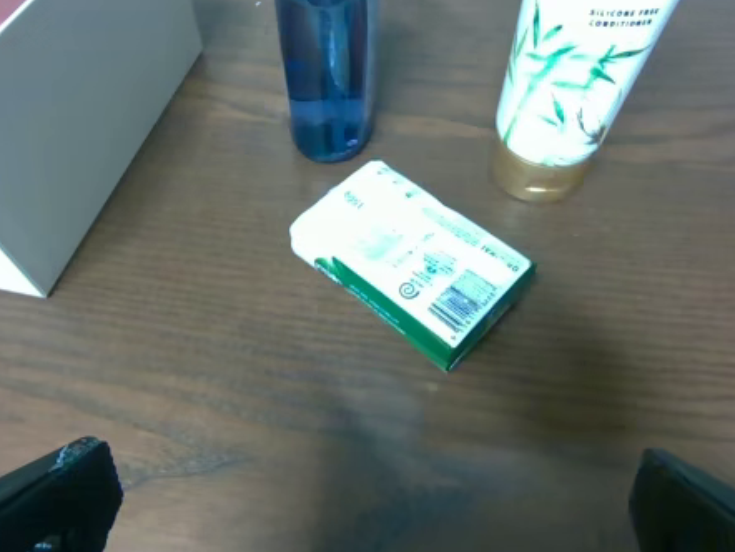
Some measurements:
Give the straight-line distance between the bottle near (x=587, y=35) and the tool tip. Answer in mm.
180 mm
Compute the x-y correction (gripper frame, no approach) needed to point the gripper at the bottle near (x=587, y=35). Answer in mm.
79 mm to the right; 75 mm up
